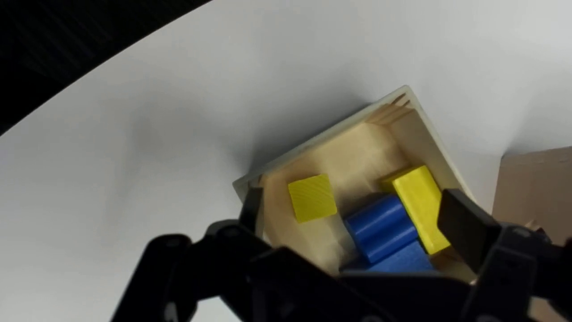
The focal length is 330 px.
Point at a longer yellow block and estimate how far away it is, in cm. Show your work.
Position in the image: (420, 207)
Edge pixels: (401, 173), (443, 248)
Size in pixels = √((443 − 401)² + (248 − 173)²) = 86 px
Actual size ≈ 6.1 cm
Distance = focal length × actual size ÷ size in pixels = 330 × 6.1 ÷ 86 = 23.4 cm
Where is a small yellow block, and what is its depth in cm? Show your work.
Position in the image: (313, 197)
Edge pixels: (307, 178), (317, 219)
Size in pixels = √((317 − 307)² + (219 − 178)²) = 42 px
Actual size ≈ 3.1 cm
Distance = focal length × actual size ÷ size in pixels = 330 × 3.1 ÷ 42 = 24.4 cm
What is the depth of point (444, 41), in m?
0.28
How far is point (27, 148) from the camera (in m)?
0.27
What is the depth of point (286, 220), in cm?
26.2
